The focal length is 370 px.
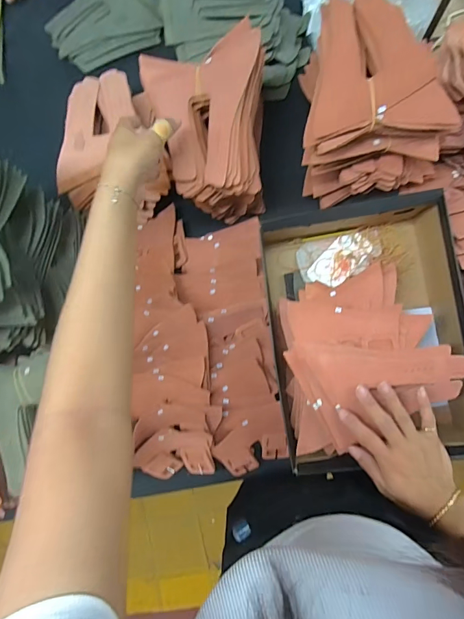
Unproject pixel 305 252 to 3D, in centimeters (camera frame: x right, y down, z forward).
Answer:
(11.9, -9.3, 59.2)

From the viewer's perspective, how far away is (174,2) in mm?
539

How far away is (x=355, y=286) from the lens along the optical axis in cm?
53.6

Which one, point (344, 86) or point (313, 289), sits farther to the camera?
point (313, 289)

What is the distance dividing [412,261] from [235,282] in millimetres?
277

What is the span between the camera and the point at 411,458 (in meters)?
0.43

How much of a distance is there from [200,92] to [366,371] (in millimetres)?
403

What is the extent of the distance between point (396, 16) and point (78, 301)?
495 mm

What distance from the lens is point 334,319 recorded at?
0.50m

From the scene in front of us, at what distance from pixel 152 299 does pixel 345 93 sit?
381 mm

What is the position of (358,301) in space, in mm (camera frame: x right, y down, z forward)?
(180, -13, 526)

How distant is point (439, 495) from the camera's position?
432 millimetres

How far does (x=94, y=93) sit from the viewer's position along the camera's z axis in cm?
55.3

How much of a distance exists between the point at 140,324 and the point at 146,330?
1.4 cm

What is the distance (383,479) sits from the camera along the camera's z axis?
446mm

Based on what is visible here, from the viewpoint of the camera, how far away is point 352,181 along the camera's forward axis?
0.51m

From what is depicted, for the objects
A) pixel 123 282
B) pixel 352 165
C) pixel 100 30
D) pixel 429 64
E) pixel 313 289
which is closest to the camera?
pixel 123 282

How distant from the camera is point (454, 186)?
1.801ft

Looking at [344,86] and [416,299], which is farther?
[416,299]

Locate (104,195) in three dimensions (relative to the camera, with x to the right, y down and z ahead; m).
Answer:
(-0.118, -0.106, 0.337)

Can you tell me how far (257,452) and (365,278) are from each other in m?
0.32

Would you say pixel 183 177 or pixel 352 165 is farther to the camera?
pixel 352 165

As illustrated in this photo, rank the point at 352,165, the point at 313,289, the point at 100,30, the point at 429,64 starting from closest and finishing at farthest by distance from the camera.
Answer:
the point at 429,64
the point at 352,165
the point at 313,289
the point at 100,30
